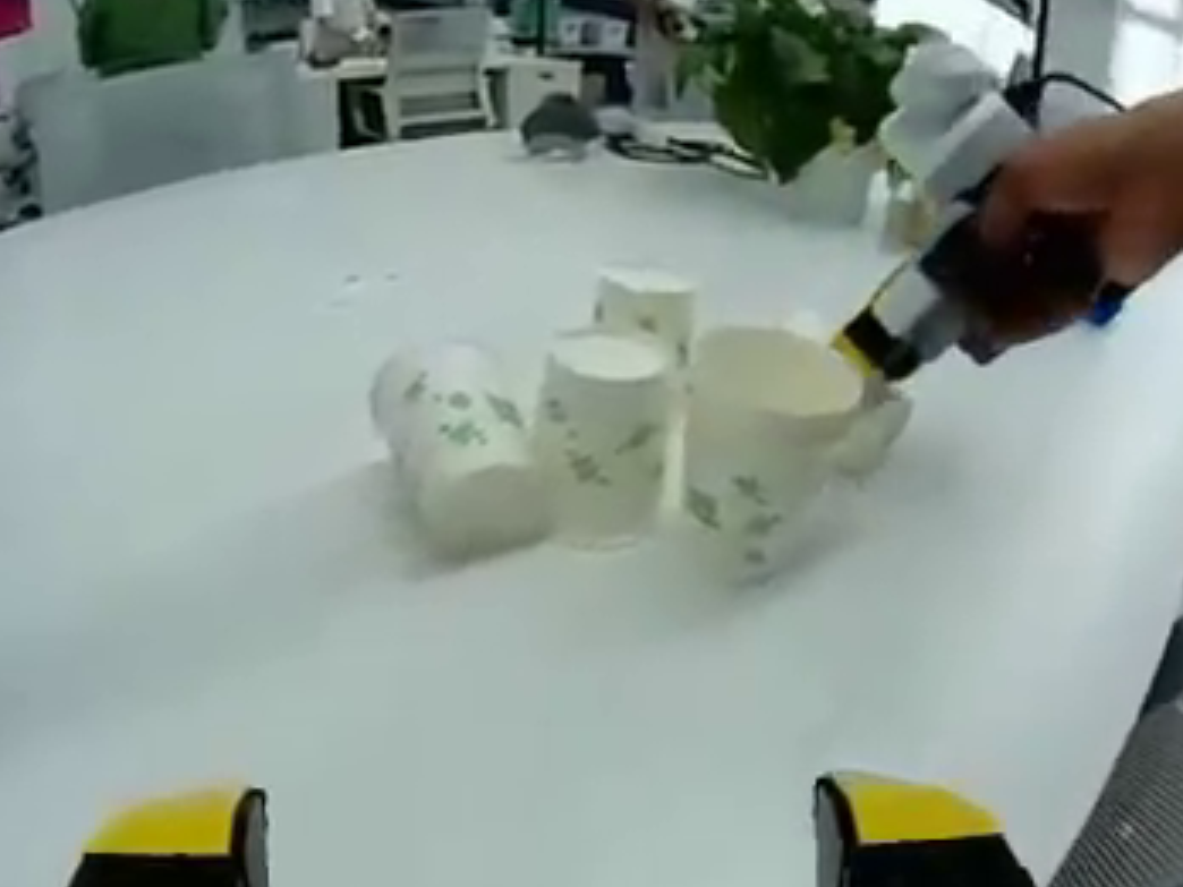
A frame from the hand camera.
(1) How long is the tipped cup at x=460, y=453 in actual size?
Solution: around 99 mm
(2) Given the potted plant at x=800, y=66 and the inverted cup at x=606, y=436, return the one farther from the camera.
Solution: the potted plant
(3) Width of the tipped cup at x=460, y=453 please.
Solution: around 63 mm
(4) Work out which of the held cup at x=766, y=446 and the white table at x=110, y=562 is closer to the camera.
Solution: the held cup
